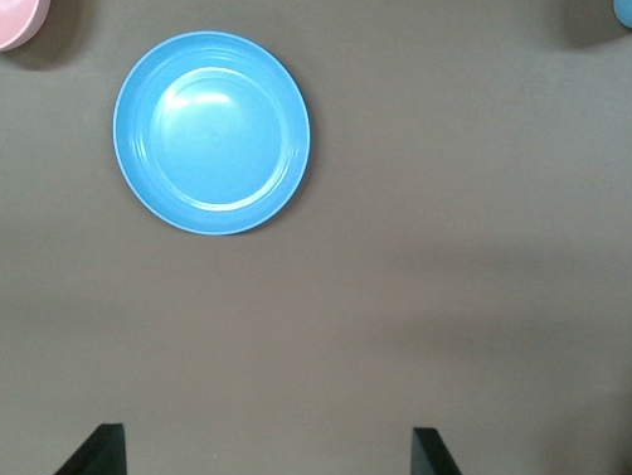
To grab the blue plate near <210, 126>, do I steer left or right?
Easy: left.

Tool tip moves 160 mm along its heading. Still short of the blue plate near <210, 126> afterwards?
yes

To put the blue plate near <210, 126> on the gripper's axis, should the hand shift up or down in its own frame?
Move the gripper up.

